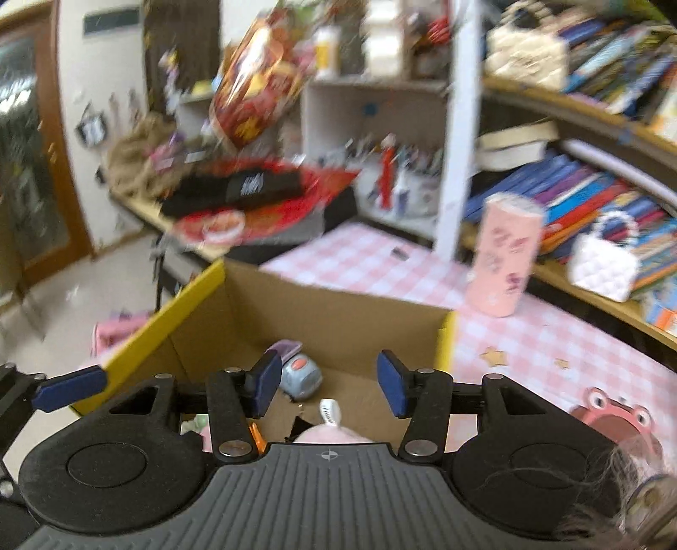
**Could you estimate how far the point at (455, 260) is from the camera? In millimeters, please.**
~542 millimeters

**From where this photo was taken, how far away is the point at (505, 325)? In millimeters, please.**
~399 millimeters

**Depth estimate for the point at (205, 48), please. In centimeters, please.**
~118.2 centimeters

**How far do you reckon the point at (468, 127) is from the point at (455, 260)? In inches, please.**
~9.4 inches

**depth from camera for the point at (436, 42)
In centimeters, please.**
~46.2 centimeters

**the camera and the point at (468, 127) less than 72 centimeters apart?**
yes

